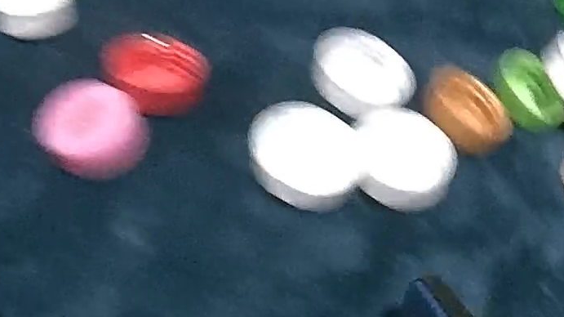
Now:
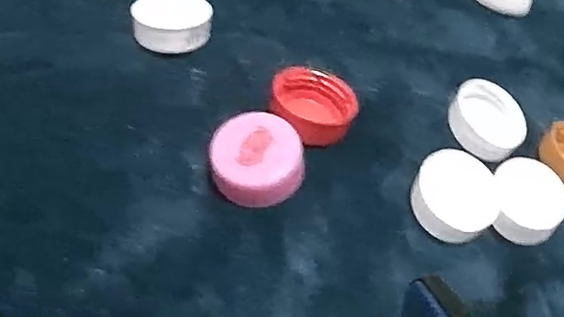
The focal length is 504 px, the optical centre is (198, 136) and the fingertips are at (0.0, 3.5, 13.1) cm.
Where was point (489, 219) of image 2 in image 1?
[349, 180]
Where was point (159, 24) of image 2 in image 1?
[17, 11]
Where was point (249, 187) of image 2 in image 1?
[76, 155]
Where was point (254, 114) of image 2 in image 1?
[86, 84]
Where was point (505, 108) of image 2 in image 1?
[384, 61]
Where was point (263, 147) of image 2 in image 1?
[94, 116]
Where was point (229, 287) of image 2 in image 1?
[51, 254]
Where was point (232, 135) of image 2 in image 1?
[62, 106]
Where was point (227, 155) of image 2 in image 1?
[56, 126]
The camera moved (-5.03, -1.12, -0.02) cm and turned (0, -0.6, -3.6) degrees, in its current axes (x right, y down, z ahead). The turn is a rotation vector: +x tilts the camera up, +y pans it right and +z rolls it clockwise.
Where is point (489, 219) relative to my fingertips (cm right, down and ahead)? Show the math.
Same point in image 1: (349, 180)
Lens distortion: too large to triangulate
Depth: about 13.9 cm
Right of the camera: about 9.2 cm
Down from the camera: about 2.6 cm
Offset = (right, down, depth) - fingertips = (9.2, 2.6, 13.9) - (0.0, 3.5, 13.1) = (9.2, -0.9, 0.8) cm
Between the fingers? no
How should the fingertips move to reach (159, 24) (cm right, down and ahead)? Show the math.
Same point in image 1: (17, 11)
Lens distortion: too large to triangulate
Depth: about 18.1 cm
Right of the camera = (x - centre x) * depth / focal length = (159 - 198) * 18.1 / 504 = -1.4 cm
Down from the camera = (y - centre y) * depth / focal length = (24 - 136) * 18.1 / 504 = -4.0 cm
Offset = (right, down, depth) - fingertips = (-1.4, -4.0, 18.1) - (0.0, 3.5, 13.1) = (-1.4, -7.5, 5.0) cm
Between the fingers? no
